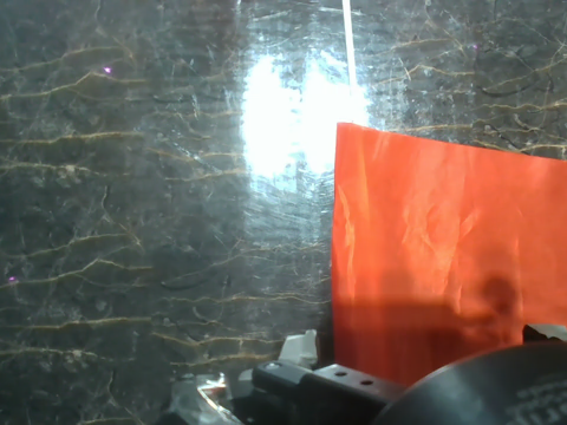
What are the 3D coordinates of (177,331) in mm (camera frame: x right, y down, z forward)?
(-84, 95, 435)

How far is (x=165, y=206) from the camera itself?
0.433 meters

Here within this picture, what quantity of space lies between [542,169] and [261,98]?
8.99 inches

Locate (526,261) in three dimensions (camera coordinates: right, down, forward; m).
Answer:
(0.191, 0.039, 0.410)

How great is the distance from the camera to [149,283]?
43.6cm

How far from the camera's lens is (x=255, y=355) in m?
0.430

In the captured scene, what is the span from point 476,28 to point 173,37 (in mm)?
238

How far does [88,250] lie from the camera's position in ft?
1.441

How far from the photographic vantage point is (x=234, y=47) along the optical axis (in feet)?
1.399

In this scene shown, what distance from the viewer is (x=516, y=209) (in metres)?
0.410

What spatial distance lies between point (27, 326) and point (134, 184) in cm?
14.2

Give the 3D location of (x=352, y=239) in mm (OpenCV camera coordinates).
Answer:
(55, 21, 421)

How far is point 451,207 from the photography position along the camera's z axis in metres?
0.414

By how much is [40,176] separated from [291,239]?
0.204 metres

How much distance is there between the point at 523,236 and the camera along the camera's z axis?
1.344 feet

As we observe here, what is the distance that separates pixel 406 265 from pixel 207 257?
159mm

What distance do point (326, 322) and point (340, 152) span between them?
0.136 m

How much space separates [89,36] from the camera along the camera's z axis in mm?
435
